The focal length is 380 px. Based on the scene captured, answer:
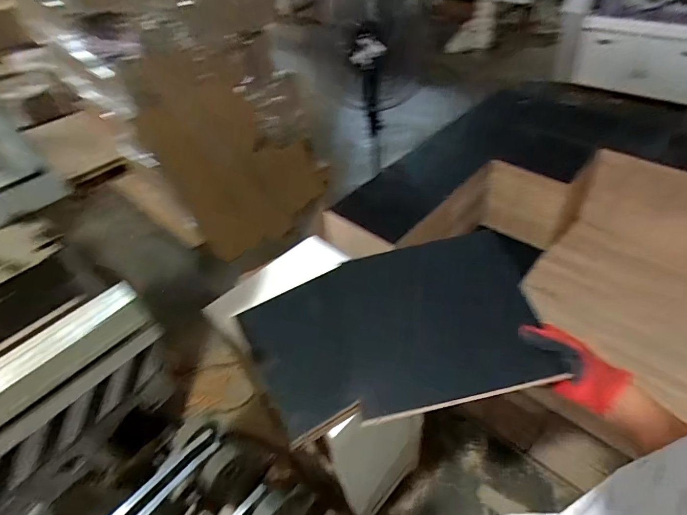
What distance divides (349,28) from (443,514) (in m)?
1.568

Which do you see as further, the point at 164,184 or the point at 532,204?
the point at 164,184

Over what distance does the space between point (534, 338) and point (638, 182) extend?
1235 mm

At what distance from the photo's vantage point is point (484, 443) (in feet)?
4.335

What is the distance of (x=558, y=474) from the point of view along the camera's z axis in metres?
1.102

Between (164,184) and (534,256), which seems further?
(164,184)

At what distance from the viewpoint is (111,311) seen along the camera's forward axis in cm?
46.3

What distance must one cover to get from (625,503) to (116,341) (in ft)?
1.700

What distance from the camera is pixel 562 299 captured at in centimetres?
129.9

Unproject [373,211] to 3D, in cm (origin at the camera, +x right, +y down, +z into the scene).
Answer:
(12.5, -18.1, 151.0)

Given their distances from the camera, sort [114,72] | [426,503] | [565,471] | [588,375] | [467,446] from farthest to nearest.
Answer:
[114,72], [467,446], [426,503], [565,471], [588,375]

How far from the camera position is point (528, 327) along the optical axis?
471 mm

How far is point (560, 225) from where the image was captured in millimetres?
1344

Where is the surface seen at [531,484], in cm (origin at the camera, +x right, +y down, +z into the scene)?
(63.5, 76.6, 121.4)

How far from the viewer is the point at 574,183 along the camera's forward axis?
1.271 metres

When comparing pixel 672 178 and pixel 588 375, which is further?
pixel 672 178

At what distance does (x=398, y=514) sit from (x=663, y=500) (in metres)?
1.190

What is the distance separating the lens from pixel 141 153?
6.922ft

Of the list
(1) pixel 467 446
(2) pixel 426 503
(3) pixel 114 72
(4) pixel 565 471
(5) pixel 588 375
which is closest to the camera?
(5) pixel 588 375

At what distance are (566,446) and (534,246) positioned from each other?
68.0 cm

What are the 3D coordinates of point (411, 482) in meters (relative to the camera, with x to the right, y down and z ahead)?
(0.231, 0.752, 1.243)

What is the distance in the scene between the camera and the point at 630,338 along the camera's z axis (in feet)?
4.055

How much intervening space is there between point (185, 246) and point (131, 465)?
1655 mm
